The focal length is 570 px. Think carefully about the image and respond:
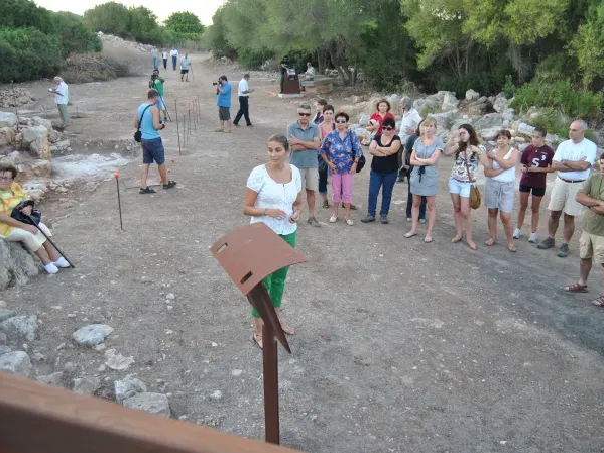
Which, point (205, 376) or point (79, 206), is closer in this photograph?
point (205, 376)

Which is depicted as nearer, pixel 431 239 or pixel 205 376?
pixel 205 376

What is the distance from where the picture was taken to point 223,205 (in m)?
9.27

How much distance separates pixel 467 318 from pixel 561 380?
121cm

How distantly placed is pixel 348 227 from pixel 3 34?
2760cm

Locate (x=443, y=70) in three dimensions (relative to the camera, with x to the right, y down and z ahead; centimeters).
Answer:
(562, -622, 2273)

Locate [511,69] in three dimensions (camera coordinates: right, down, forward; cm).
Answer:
(729, -547, 1983)

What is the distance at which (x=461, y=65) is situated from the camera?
855 inches

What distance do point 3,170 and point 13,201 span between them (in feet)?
1.17

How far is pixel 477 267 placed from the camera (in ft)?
23.9

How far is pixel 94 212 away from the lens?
863cm

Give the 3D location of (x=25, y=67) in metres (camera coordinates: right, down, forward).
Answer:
(-14.10, -8.13, 29.22)

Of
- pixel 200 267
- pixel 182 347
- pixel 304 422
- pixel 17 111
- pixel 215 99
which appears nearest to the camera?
pixel 304 422

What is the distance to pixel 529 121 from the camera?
15.6 metres

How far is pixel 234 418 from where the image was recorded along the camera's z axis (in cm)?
426

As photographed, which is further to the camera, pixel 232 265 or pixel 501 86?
pixel 501 86

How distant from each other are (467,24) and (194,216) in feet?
42.8

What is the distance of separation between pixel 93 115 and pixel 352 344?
623 inches

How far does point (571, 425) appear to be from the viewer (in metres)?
4.34

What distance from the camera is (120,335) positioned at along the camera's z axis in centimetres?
525

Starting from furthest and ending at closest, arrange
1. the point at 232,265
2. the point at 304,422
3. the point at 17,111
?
the point at 17,111, the point at 304,422, the point at 232,265

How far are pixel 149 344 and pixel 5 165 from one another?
2801 mm

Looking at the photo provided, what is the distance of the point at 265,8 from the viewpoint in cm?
2932
